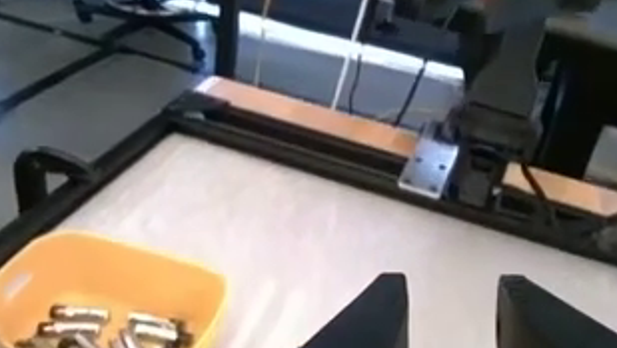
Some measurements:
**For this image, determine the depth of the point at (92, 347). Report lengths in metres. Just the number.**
0.486

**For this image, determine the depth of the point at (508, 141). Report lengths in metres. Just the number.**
0.650

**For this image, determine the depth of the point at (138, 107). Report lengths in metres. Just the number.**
2.671

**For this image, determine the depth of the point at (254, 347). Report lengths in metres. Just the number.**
0.520

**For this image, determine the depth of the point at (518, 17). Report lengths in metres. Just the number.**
0.312

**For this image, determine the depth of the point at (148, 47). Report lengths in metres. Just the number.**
3.169

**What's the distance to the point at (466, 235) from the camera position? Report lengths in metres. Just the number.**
0.686

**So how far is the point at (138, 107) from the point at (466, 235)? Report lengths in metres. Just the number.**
2.180

